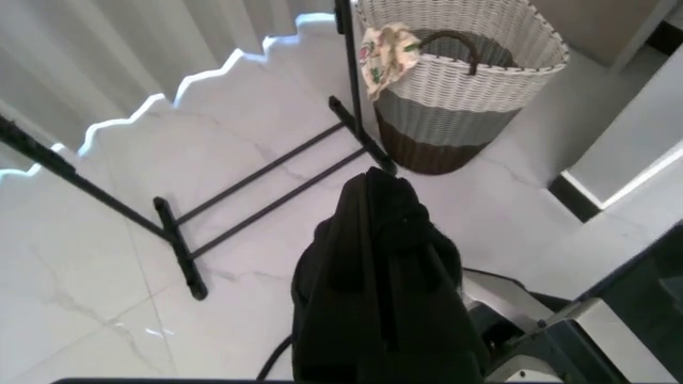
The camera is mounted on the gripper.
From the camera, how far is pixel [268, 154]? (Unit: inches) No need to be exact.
50 in
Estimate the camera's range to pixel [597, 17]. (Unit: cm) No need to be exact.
123 cm
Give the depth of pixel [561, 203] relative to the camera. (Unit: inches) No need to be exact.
42 in
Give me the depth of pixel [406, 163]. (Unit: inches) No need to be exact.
44 in
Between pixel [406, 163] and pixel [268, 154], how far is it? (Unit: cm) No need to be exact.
50 cm
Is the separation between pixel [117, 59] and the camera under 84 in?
yes
